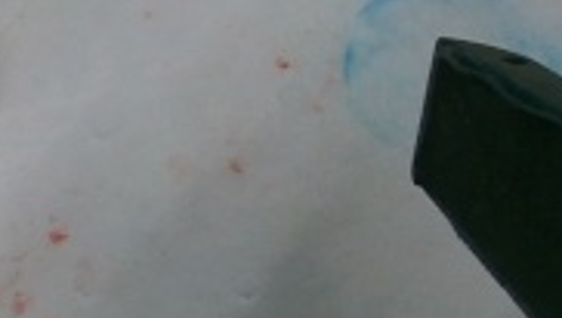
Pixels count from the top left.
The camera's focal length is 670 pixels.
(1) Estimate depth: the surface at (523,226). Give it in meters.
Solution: Around 0.091 m.
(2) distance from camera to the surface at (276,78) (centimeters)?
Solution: About 16.5 cm from the camera.
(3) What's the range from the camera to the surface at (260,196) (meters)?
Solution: Roughly 0.153 m.
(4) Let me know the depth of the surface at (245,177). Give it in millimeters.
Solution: Maybe 155 mm.
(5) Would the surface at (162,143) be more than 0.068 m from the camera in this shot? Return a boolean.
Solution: true
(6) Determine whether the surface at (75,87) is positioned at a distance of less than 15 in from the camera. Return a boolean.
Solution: true
